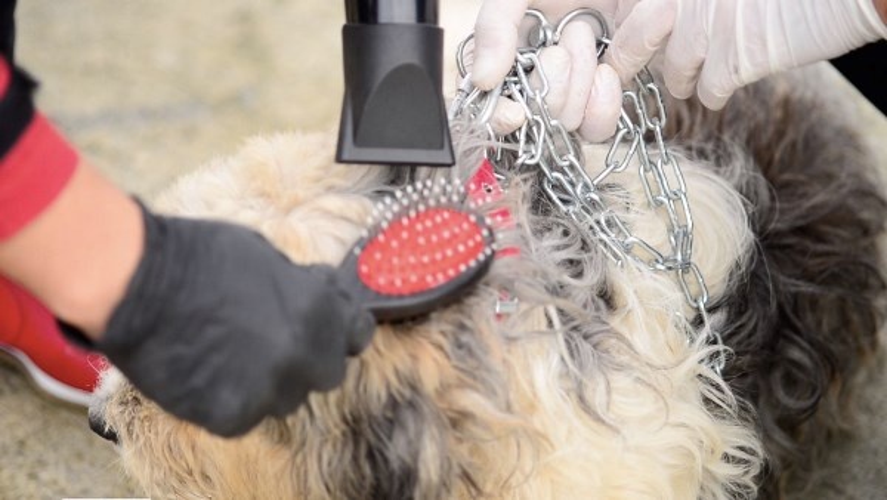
Query: Please report the distance between the lens and the red grooming brush at (419, 252). Report lengths in mm.
Result: 768 mm
Query: Measured from the camera, is the metal chain at (620, 157) farther than the black rubber glove at (229, 324)? (yes/no)
Result: yes
Query: distance camera the hair dryer nozzle at (393, 95)
Report lengths in mm.
Result: 825 mm
Query: Estimate, in the real 3D scene, the distance from the metal chain at (620, 157) to the hair dryer nozzle at (393, 95). Report lengths in mm.
Result: 219 mm
Query: Estimate depth: the spot at pixel (325, 190). Report lengths in mm.
Result: 860 mm
Query: Say how far the spot at pixel (325, 190) is from the red grooming brush at (419, 252). Report lengths in mm.
Result: 112 mm
Query: Looking at this photo, what's the depth of the spot at pixel (637, 417), in mm?
Result: 876 mm
